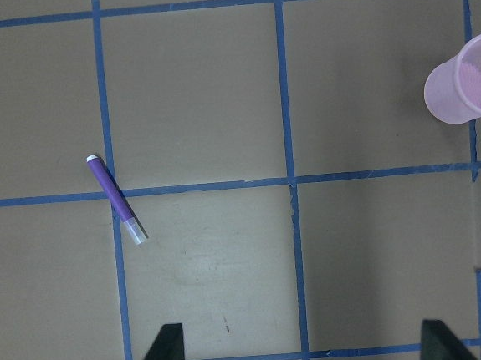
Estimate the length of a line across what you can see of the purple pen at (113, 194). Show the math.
True size ≈ 13.3 cm
Edges: (91, 156), (141, 241)
Size in pixels = √((141 - 91)² + (241 - 156)²) = 99 px
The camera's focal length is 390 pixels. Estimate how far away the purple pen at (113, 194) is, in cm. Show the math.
Depth = focal length · true size / size in pixels = 390 · 13.3 / 99 = 52.4 cm
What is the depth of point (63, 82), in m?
0.521
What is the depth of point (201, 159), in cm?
52.2
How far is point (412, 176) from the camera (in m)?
0.518
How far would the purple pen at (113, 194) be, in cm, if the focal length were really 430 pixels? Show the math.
Depth = focal length · true size / size in pixels = 430 · 13.3 / 99 = 57.8 cm
